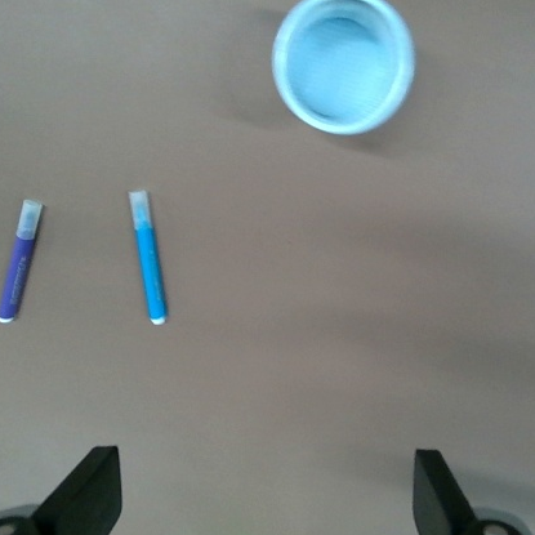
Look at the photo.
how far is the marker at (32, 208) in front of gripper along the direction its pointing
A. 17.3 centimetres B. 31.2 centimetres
B.
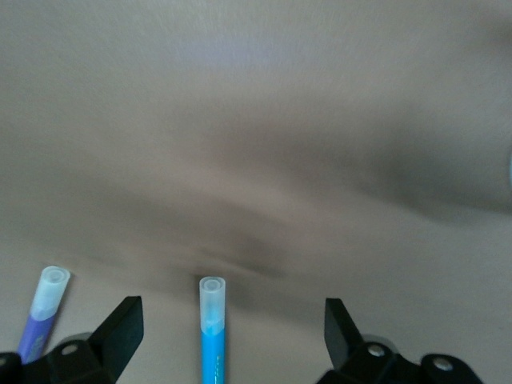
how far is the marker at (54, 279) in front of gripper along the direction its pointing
2.9 centimetres
